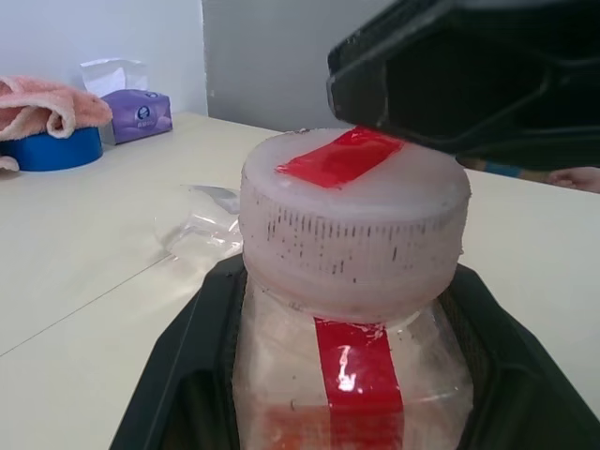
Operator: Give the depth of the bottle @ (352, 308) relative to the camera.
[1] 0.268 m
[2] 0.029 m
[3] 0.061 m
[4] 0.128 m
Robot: 3
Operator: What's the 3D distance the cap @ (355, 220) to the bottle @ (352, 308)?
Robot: 0.016 m
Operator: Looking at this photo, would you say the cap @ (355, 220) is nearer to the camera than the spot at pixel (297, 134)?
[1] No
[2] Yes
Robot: 2
